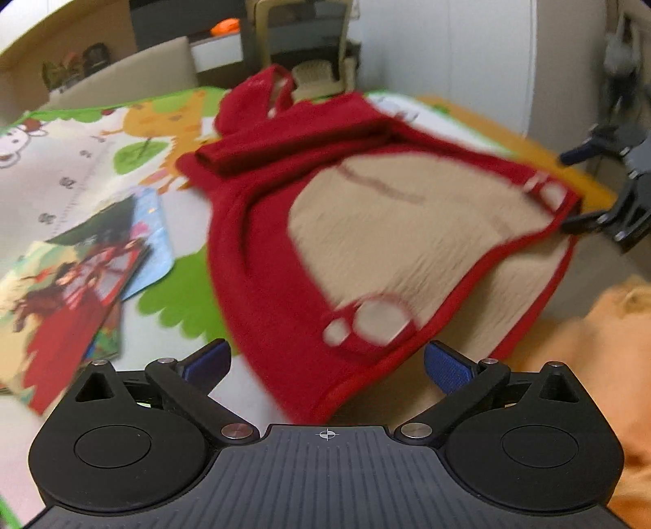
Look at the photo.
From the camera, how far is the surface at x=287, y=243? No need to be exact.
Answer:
24 cm.
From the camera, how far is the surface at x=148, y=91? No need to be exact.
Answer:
111 cm.
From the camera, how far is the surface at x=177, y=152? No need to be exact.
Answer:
51 cm.
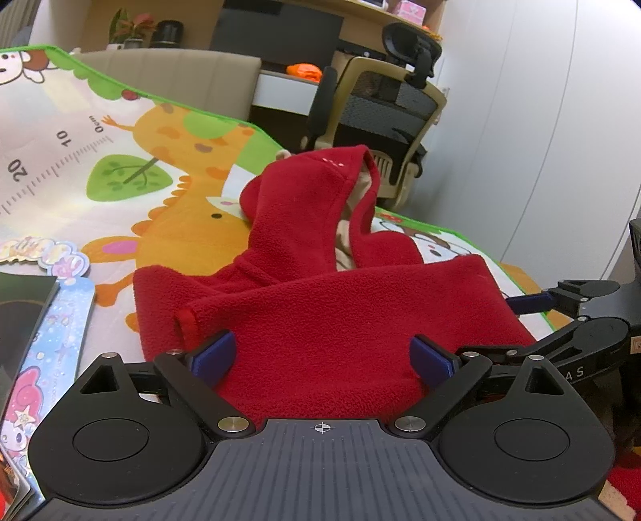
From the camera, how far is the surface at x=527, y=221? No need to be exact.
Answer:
83 cm.
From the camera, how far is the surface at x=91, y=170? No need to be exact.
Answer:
33 cm.
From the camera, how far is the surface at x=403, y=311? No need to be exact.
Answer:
19 cm.
